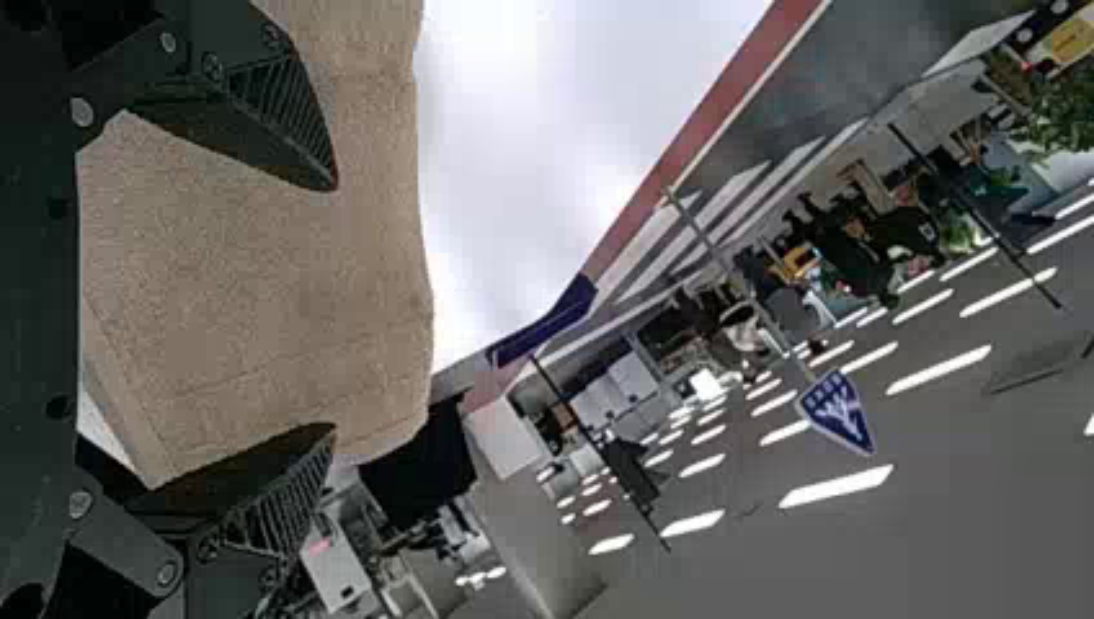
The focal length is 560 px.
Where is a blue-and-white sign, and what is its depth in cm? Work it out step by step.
Position in the image: (829, 406)
Edges: (812, 384), (876, 448)
Apparent span = √((876 - 812)² + (448 - 384)²) = 91 px
True span ≈ 48.3 cm
Depth = focal length × true span / apparent span = 560 × 48.3 / 91 = 297.2 cm
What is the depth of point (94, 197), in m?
0.226
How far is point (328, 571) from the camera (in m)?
6.640
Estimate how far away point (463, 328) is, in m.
0.779
